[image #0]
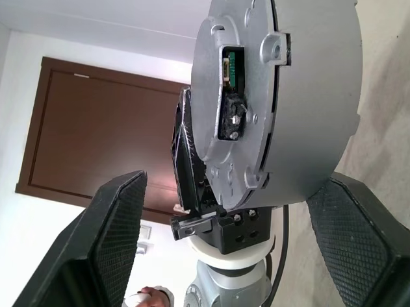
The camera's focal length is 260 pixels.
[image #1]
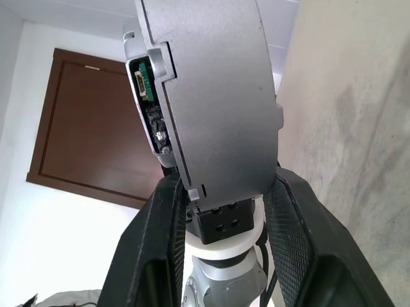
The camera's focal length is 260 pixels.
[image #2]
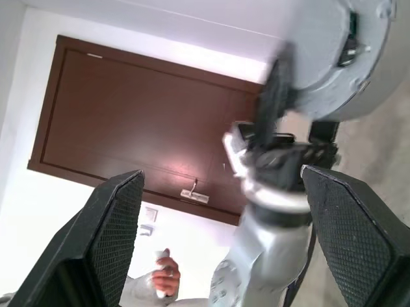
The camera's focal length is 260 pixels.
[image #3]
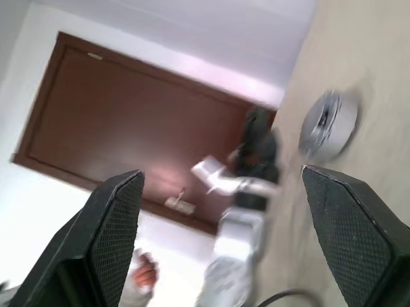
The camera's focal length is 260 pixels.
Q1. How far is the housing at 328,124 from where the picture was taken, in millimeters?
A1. 305

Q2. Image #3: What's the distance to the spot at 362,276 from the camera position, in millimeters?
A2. 67

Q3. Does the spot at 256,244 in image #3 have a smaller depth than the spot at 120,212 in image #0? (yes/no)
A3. No.

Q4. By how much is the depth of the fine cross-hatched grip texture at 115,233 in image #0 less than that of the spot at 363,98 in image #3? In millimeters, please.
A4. 215

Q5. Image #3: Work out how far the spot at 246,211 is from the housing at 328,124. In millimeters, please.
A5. 146

